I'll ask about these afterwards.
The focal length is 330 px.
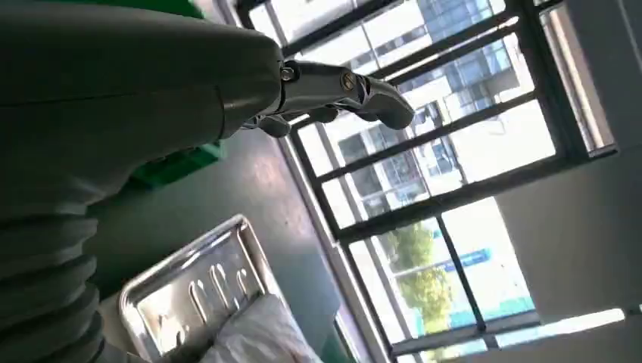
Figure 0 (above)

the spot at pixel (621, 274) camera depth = 6.9 feet
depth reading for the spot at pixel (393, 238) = 9.1 feet
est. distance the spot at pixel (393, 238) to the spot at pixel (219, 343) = 8.4 feet
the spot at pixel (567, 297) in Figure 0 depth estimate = 7.1 feet
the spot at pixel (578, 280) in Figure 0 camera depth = 7.1 feet
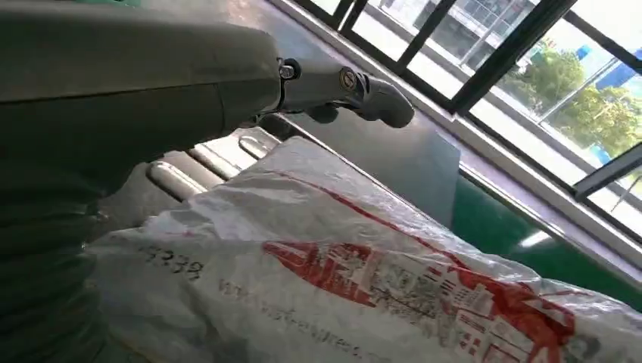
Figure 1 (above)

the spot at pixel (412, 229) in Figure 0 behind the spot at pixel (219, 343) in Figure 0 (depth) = 7.9 feet
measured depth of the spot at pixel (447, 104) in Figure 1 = 7.9 feet
